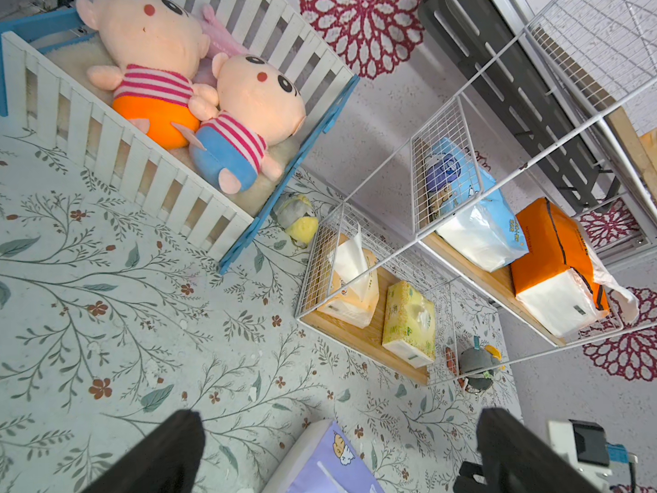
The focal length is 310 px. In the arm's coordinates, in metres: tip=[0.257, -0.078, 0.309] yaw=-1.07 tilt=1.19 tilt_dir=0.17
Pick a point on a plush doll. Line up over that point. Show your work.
Plush doll: pixel (154, 41)
Where the gripper would land: (144, 461)
Gap right in the picture: about -0.136 m (as if seen from straight overhead; perspective puts the point's pixel right of the landing spot)
Gap up in the picture: about 0.365 m
Picture right, in the arm's axes = (cos(yaw), sin(yaw)) = (cos(-1.07), sin(-1.07)) = (0.480, -0.877)
Picture up, in the arm's axes = (-sin(yaw), cos(yaw)) = (0.877, 0.480)
Move = gap right * picture right + gap up * picture up = -0.136 * (0.480, -0.877) + 0.365 * (0.877, 0.480) = (0.255, 0.294) m
New position = tip + move = (0.257, -0.078) + (0.255, 0.294) = (0.512, 0.216) m
Distance to move = sqrt(0.255^2 + 0.294^2) = 0.389 m
Already lined up (within 0.02 m)? 0.389 >= 0.02, so no
